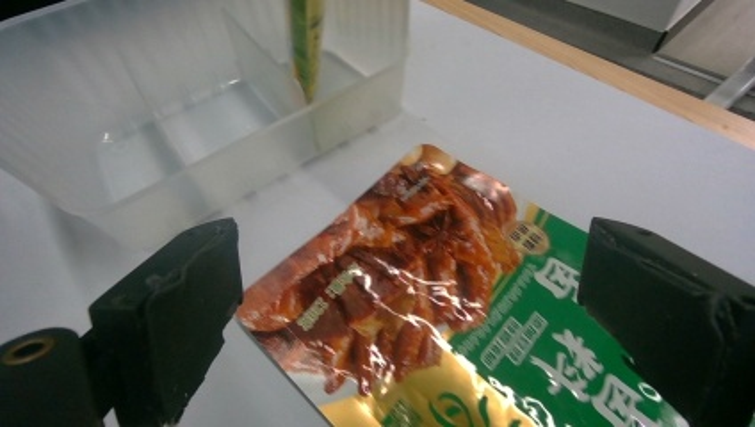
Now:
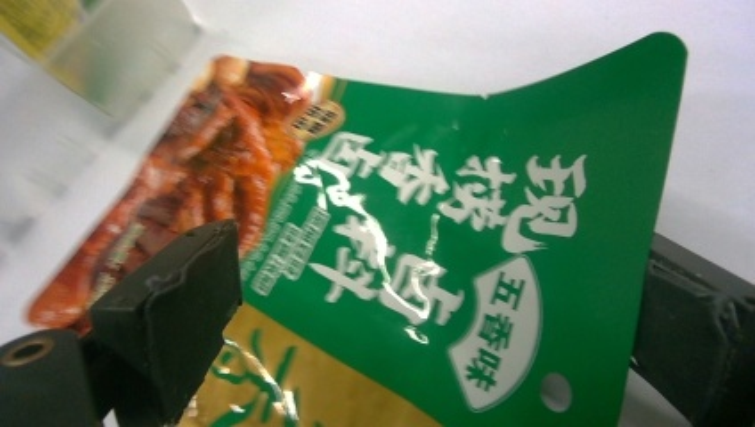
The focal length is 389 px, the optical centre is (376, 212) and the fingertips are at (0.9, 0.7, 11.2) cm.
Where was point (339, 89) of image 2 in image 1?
[542, 218]
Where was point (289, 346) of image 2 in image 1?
[513, 418]
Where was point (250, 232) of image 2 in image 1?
[475, 311]
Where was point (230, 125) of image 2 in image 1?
[446, 210]
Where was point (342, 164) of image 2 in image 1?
[557, 285]
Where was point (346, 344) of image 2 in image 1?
out of view
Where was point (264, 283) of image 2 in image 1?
[489, 359]
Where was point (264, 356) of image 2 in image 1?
[491, 421]
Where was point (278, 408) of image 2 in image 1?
out of view
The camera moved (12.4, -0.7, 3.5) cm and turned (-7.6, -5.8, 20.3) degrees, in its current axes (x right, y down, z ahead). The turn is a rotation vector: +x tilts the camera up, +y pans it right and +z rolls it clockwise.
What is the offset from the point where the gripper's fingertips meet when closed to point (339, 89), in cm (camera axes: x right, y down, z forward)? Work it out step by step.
In image 1: (542, 218)
Lens distortion: small
Corrected for the turn = (542, 218) rotated by (7.6, 5.8, -20.3) degrees = (575, 97)
Disparity in x = 575 − 339 = 236 px
Pixels from centre = 575 − 376 = 199 px
Depth = (focal length × move right − pixels from centre × move ahead) / disparity = (389 × 12.4 − 199 × 3.5) / 236 = (4823.6 − 696.5) / 236 = 4127.1 / 236 = 17.5 cm
Right of the camera = (x − centre x) × depth / focal length = (339 − 376) × 17.5 / 389 = -1.7 cm
Down from the camera = (y − centre y) × depth / focal length = (89 − 212) × 17.5 / 389 = -5.5 cm
Offset = (right, down, depth) − fingertips = (-1.7, -5.5, 17.5) − (0.9, 0.7, 11.2) = (-2.6, -6.2, 6.3) cm
Between the fingers? no
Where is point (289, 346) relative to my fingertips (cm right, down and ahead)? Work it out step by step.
In image 1: (513, 418)
Lens distortion: small
Corrected for the turn = (513, 418) rotated by (7.6, 5.8, -20.3) degrees = (605, 300)
Disparity in x = 605 − 289 = 316 px
Pixels from centre = 605 − 376 = 229 px
Depth = (focal length × move right − pixels from centre × move ahead) / disparity = (389 × 12.4 − 229 × 3.5) / 316 = (4823.6 − 801.5) / 316 = 4022.1 / 316 = 12.7 cm
Right of the camera = (x − centre x) × depth / focal length = (289 − 376) × 12.7 / 389 = -2.8 cm
Down from the camera = (y − centre y) × depth / focal length = (346 − 212) × 12.7 / 389 = 4.4 cm
Offset = (right, down, depth) − fingertips = (-2.8, 4.4, 12.7) − (0.9, 0.7, 11.2) = (-3.7, 3.7, 1.5) cm
Between the fingers? no
